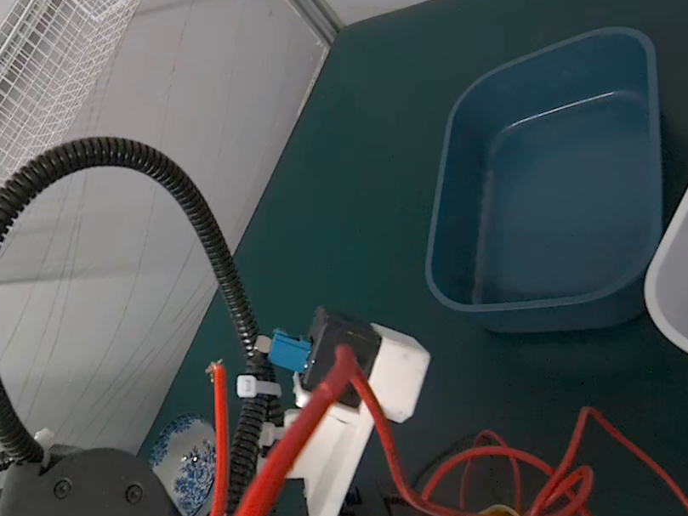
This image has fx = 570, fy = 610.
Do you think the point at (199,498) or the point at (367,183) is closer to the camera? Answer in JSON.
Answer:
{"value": "point at (199,498)"}
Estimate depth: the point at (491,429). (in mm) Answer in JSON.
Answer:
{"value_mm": 498}
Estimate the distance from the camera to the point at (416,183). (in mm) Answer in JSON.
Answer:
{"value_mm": 684}
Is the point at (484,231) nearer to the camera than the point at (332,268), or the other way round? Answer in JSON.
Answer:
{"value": "point at (484,231)"}
